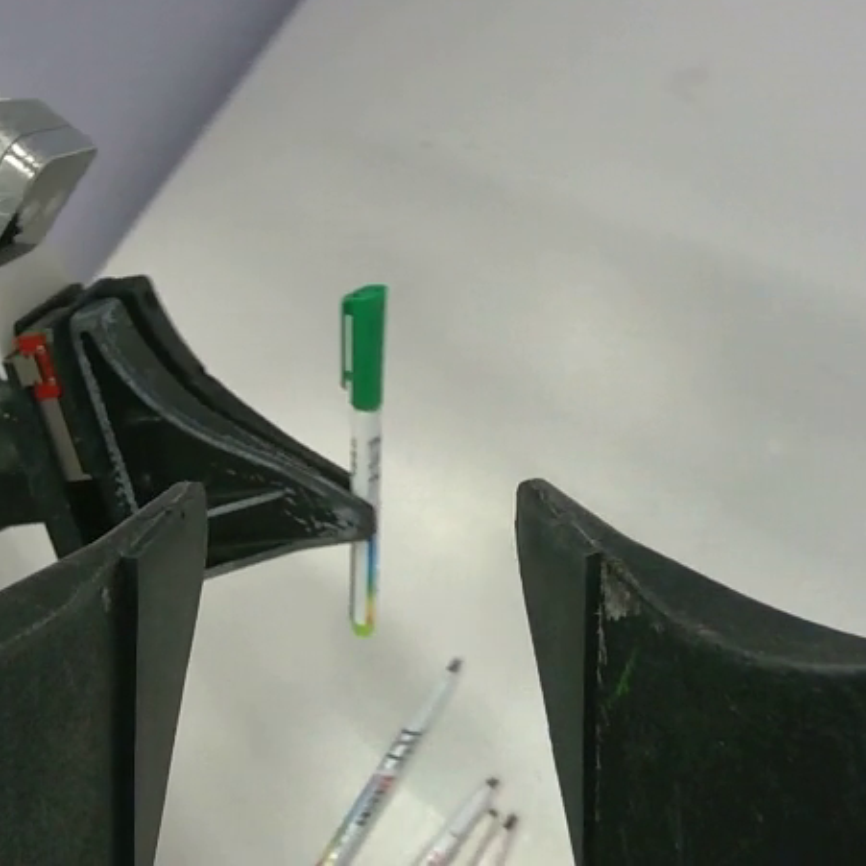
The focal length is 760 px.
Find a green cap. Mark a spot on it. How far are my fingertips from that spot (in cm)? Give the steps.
Where the fingertips would meet: at (360, 495), depth ≈ 15.0 cm
Green cap: at (363, 308), depth ≈ 23.5 cm
Forward = object depth - fingertip depth = 23.5 - 15.0 = 8.5 cm
Right of the fingertips ≈ 0.0 cm
Down from the fingertips ≈ -4.9 cm
Distance = √(forward² + right² + down²) = √(8.5² + 0.0² + (-4.9)²) = 9.8 cm
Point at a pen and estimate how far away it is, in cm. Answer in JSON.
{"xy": [350, 836], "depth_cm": 38.5}
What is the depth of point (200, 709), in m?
0.46
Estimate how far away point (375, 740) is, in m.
0.40
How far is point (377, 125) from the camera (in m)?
0.57
